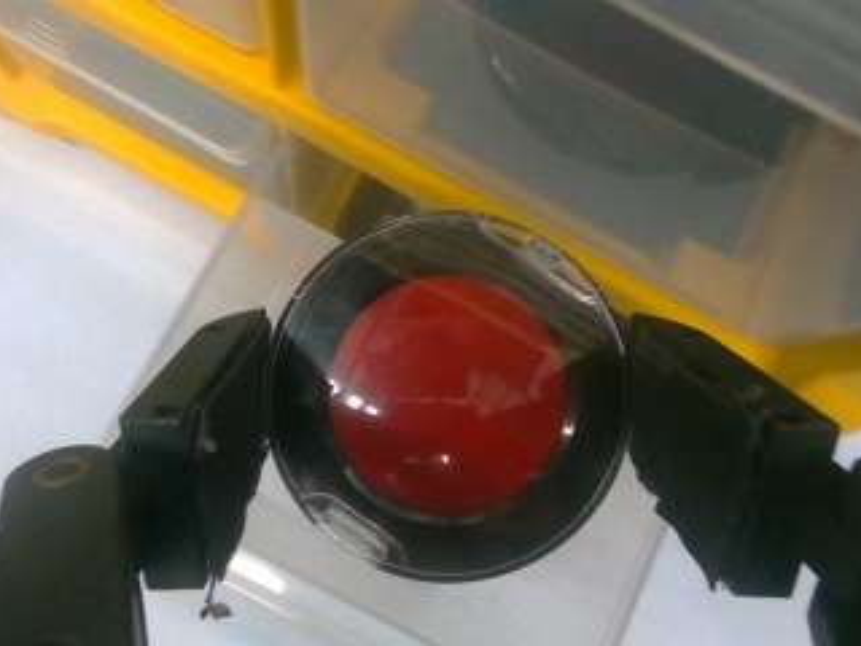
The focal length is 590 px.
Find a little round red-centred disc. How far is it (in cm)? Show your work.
Pixel: (447, 370)
Edge pixels: (447, 275), (447, 515)
Size in pixels = 515 - 275 = 240 px
Physical size ≈ 3.6 cm
Depth = focal length × physical size / size in pixels = 590 × 3.6 / 240 = 8.8 cm
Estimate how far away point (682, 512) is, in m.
0.079
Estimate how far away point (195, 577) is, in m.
0.070
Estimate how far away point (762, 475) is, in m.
0.066
